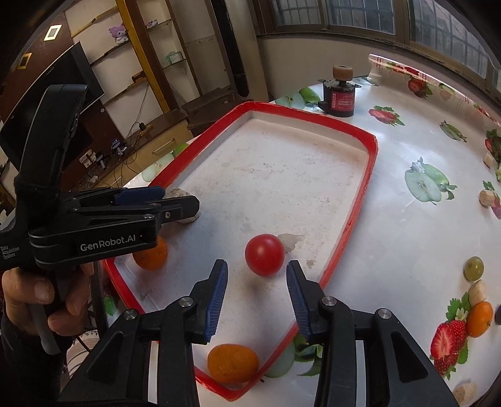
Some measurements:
(1) the red tomato located at (265, 254) how wide
Solution: 0.030 metres
(2) Checking: how far is the red-rimmed tray located at (366, 175) from my camera right now?
Solution: 0.172 metres
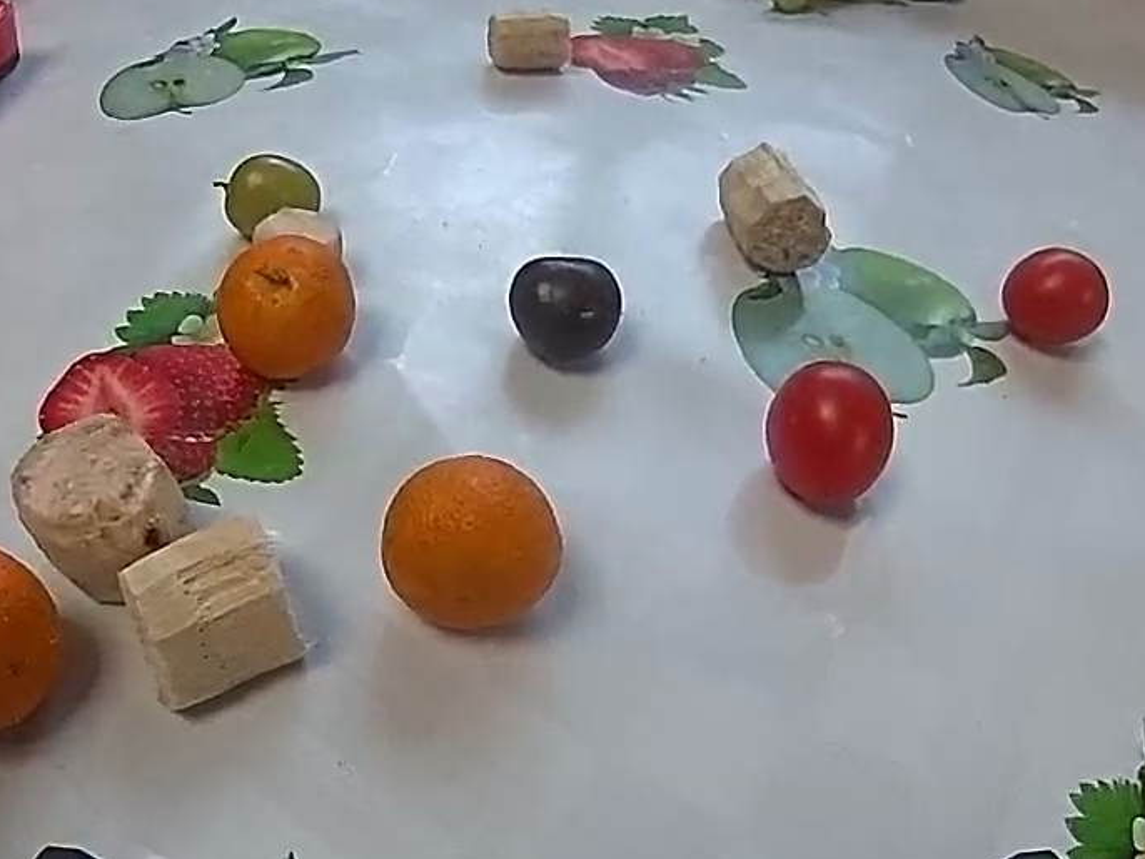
(3) the tomato located at (828, 434) how wide
Solution: 0.031 metres
(4) Checking: how far is the tomato located at (828, 434) from my camera right now?
Solution: 0.223 metres
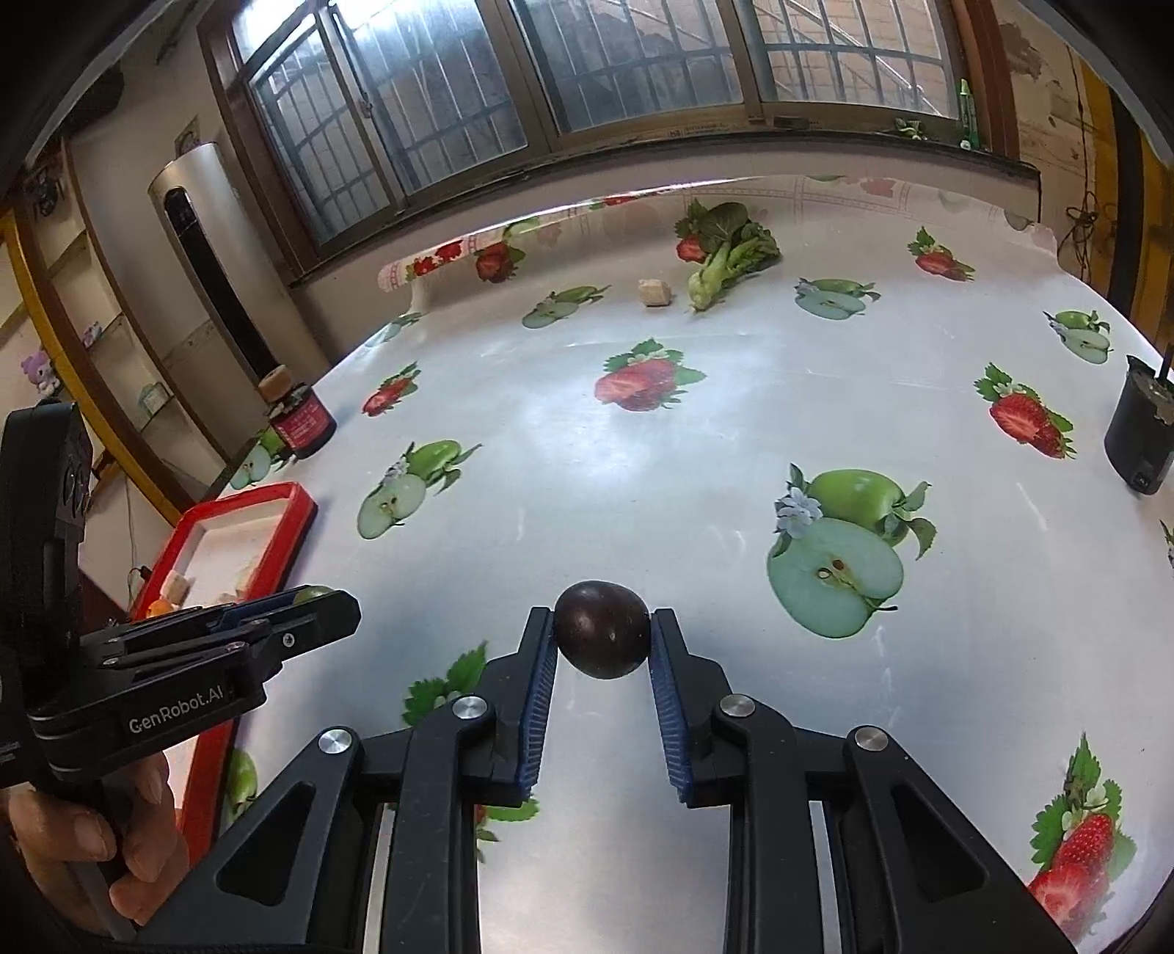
(5) the dark purple grape located at (602, 630) how wide
Solution: 0.025 metres
(6) Checking: how far is the dark purple grape located at (602, 630) from my camera right now?
Solution: 0.111 metres
